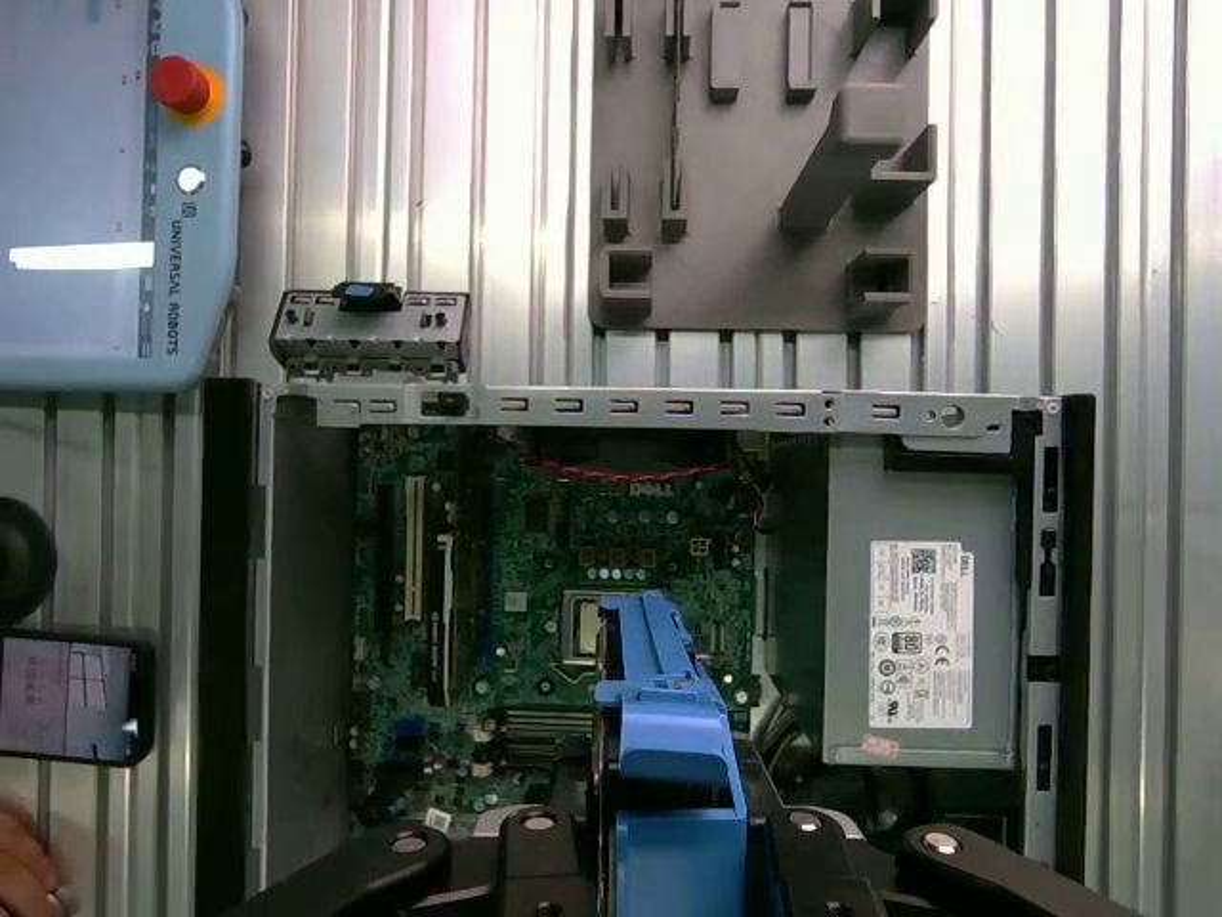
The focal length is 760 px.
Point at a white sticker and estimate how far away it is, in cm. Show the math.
Location: (917, 612)
Edges: (920, 541), (920, 728)
Span in pixels = 728 - 541 = 187 px
True span: about 7.8 cm
Distance = focal length * true span / span in pixels = 760 * 7.8 / 187 = 31.7 cm
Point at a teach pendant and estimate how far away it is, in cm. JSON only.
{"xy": [115, 191], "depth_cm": 45.1}
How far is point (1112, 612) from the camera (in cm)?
46.4
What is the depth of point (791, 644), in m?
0.387
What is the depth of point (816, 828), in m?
0.108
